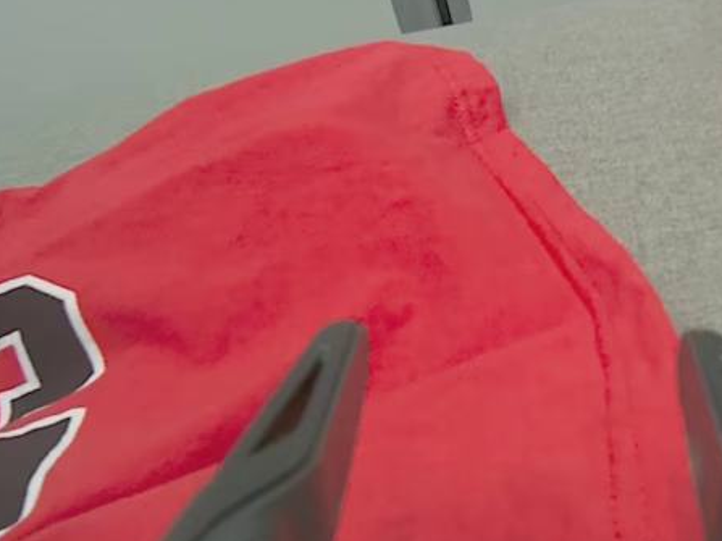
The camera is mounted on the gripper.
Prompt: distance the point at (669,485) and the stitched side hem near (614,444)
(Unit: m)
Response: Roughly 0.014 m in a straight line.

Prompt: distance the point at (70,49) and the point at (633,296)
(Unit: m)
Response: Roughly 0.683 m in a straight line.

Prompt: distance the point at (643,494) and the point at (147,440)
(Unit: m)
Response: Roughly 0.104 m in a straight line.

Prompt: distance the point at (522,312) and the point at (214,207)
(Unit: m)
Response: Roughly 0.095 m in a straight line.

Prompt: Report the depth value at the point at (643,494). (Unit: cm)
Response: About 13.6 cm from the camera.

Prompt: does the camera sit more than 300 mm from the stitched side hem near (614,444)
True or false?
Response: False.

